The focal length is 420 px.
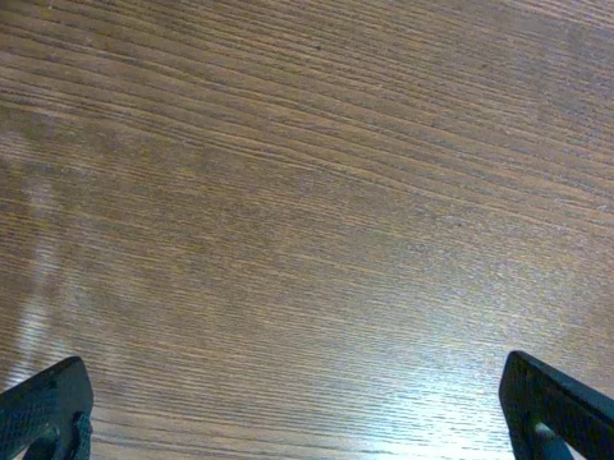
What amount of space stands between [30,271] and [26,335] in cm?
3.4

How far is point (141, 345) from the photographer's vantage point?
214 millimetres

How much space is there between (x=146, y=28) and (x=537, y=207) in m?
0.22

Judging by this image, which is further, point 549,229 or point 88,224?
point 549,229

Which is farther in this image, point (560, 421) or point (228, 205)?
point (228, 205)

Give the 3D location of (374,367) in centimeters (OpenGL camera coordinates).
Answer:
(3.7, -7.6, -22.9)

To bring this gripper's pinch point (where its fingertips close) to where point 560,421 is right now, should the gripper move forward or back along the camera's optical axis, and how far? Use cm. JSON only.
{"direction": "back", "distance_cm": 2.0}

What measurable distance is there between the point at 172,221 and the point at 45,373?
5.23 inches

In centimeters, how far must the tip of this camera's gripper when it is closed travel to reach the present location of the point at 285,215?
12.6

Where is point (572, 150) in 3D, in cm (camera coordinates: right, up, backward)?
(14.3, 4.3, -22.6)

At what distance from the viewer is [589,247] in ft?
0.77

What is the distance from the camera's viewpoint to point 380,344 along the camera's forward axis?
227 millimetres

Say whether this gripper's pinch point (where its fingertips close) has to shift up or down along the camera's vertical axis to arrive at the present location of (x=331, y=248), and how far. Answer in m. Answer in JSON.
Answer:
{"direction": "up", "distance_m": 0.024}

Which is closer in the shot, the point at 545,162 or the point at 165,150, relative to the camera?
the point at 165,150

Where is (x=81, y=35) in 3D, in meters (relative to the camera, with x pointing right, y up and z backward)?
(-0.108, 0.093, -0.194)

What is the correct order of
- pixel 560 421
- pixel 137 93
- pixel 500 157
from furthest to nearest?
pixel 500 157 → pixel 137 93 → pixel 560 421

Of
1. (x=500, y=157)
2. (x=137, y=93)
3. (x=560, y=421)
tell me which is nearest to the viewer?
(x=560, y=421)

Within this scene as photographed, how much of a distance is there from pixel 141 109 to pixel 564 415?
0.662 feet

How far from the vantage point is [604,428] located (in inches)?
2.57

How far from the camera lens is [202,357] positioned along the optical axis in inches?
8.59

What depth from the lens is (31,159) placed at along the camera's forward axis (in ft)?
0.65

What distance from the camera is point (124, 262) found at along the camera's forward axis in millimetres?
209

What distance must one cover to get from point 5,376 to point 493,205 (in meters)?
0.27

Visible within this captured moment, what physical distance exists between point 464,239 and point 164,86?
17.4 cm

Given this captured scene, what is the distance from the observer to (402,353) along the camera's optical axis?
229mm

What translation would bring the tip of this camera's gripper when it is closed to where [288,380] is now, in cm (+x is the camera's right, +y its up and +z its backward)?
(-0.7, -4.8, -13.0)

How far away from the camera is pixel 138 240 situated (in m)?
0.21
